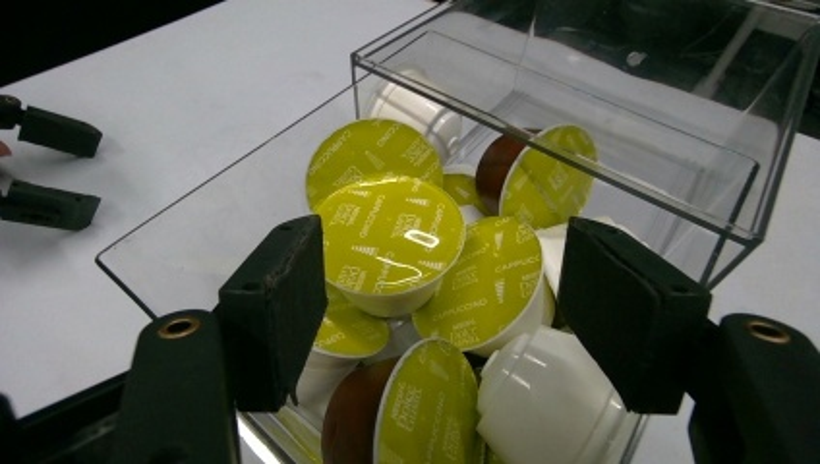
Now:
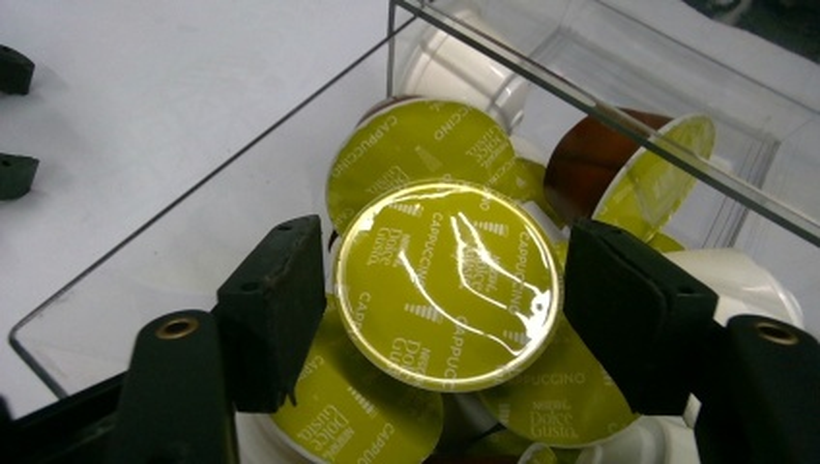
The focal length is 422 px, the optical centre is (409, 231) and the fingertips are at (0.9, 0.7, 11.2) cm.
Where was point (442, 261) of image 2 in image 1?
[381, 222]
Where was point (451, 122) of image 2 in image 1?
[388, 134]
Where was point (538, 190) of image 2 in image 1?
[477, 198]
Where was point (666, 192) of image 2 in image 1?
[563, 185]
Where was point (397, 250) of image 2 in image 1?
[350, 216]
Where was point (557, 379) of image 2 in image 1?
[469, 306]
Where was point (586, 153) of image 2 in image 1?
[496, 159]
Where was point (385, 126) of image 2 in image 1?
[343, 137]
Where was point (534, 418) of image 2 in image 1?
[453, 336]
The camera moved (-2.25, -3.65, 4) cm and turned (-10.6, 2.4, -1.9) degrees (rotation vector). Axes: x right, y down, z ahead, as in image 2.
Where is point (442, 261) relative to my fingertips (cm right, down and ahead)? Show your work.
Same point in image 1: (381, 222)
Lens distortion: small
Without the rotation = (381, 222) rotated by (10.6, -2.4, 1.9) degrees = (364, 141)
Disparity in y = 141 - 261 = -120 px
Pixels from centre = 141 - 231 = -90 px
Depth = (focal length * move down - pixels from centre * move ahead) / disparity = (422 * (-3.65) - (-90) * 4) / (-120) = (-1540.3 - (-360)) / (-120) = -1180.3 / (-120) = 9.8 cm
Right of the camera = (x - centre x) * depth / focal length = (442 - 409) * 9.8 / 422 = 0.8 cm
Down from the camera = (y - centre y) * depth / focal length = (261 - 231) * 9.8 / 422 = 0.7 cm
From the fingertips = (right, down, depth) - fingertips = (0.8, 0.7, 9.8) - (0.9, 0.7, 11.2) = (-0.1, 0.0, -1.4) cm
Between the fingers? yes
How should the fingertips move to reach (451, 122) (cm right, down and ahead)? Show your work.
Same point in image 1: (388, 134)
Lens distortion: small
Without the rotation = (388, 134) rotated by (10.6, -2.4, 1.9) degrees = (373, 46)
Disparity in x = 373 - 451 = -78 px
Pixels from centre = 373 - 409 = -36 px
Depth = (focal length * move right - pixels from centre * move ahead) / disparity = (422 * (-2.25) - (-36) * 4) / (-78) = (-949.5 - (-144)) / (-78) = -805.5 / (-78) = 10.3 cm
Right of the camera = (x - centre x) * depth / focal length = (451 - 409) * 10.3 / 422 = 1.0 cm
Down from the camera = (y - centre y) * depth / focal length = (122 - 231) * 10.3 / 422 = -2.7 cm
From the fingertips = (right, down, depth) - fingertips = (1.0, -2.7, 10.3) - (0.9, 0.7, 11.2) = (0.1, -3.4, -0.9) cm
Between the fingers? no
